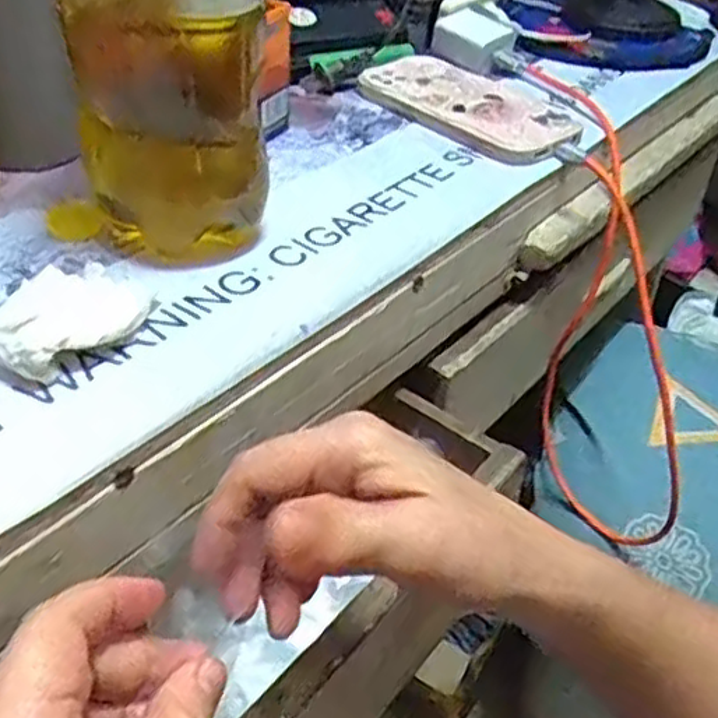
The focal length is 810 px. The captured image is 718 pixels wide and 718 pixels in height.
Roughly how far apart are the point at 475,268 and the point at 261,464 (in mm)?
291

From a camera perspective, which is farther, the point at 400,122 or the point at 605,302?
the point at 605,302

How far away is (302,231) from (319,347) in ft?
0.275

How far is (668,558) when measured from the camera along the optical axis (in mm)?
659

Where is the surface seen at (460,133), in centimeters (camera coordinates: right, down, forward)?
(7.1, -15.8, 56.3)

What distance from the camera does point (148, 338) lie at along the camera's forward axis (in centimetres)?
38.3

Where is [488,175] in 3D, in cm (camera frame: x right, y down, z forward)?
(8.6, -12.2, 53.2)

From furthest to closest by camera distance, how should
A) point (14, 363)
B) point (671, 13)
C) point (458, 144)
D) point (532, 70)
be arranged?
point (671, 13) > point (532, 70) > point (458, 144) > point (14, 363)

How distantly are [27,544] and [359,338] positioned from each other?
197mm

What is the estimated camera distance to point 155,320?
393mm

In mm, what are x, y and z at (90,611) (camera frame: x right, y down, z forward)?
(-74, 70, 228)

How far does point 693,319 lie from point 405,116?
0.506 m

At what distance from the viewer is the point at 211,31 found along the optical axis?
36.3 centimetres

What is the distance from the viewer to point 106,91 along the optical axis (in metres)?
0.386

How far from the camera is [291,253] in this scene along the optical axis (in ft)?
1.471

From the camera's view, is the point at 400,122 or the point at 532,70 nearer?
the point at 400,122

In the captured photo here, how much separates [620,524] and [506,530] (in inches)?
17.85

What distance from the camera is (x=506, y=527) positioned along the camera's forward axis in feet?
0.887

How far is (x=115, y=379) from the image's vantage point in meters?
0.360

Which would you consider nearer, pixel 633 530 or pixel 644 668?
pixel 644 668

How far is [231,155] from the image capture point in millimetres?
401

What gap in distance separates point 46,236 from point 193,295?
0.328ft

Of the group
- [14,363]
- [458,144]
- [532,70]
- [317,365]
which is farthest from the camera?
[532,70]
